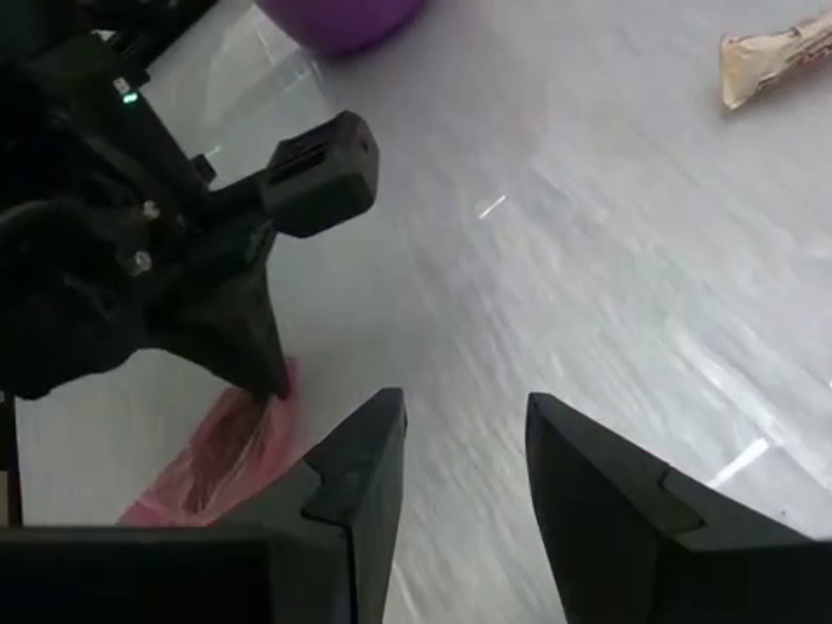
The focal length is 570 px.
Per the wrist feed, pointing the jaws at the pale wrapper located at (763, 58) needs a move up.
For alignment with the pale wrapper located at (763, 58), the direction of travel is right.
In the gripper's forward direction, the gap from the tips to the pale wrapper located at (763, 58) measures 13.8 cm.
